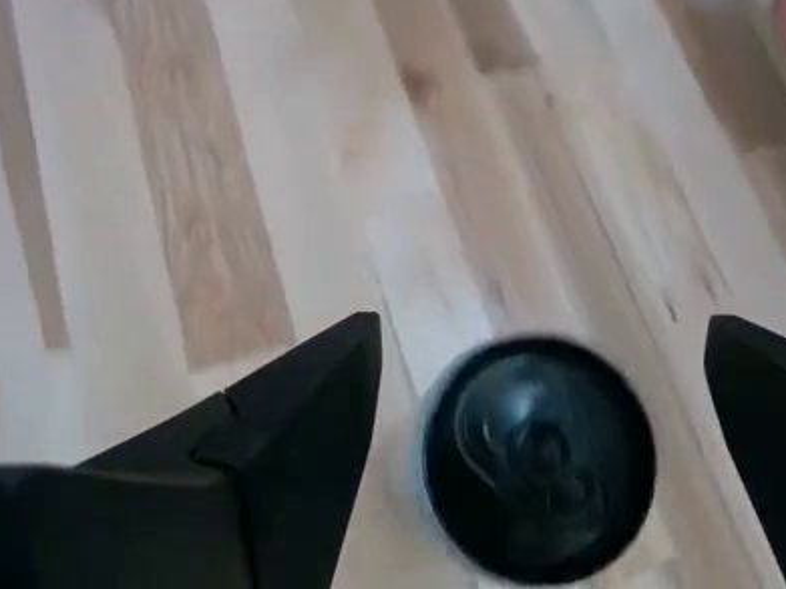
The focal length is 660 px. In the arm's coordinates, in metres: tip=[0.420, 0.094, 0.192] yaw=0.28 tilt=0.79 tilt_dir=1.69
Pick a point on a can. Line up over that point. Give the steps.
Can: at (537, 457)
Where the gripper would land: (500, 391)
Error right in the image ≈ 0.008 m
Error up in the image ≈ -0.015 m
Image right, in the arm's axes = (cos(yaw), sin(yaw)) = (cos(0.28), sin(0.28)) = (0.961, 0.276)
Image up, in the arm's axes = (-sin(yaw), cos(yaw)) = (-0.276, 0.961)
Move = error right * image right + error up * image up = 0.008 * (0.961, 0.276) + (-0.015) * (-0.276, 0.961) = (0.012, -0.012) m
Target = tip + move = (0.420, 0.094) + (0.012, -0.012) = (0.432, 0.082) m
Distance to move = sqrt(0.012^2 + (-0.012)^2) = 0.017 m
Already lined up (within 0.02 m)? 0.017 < 0.02, so yes
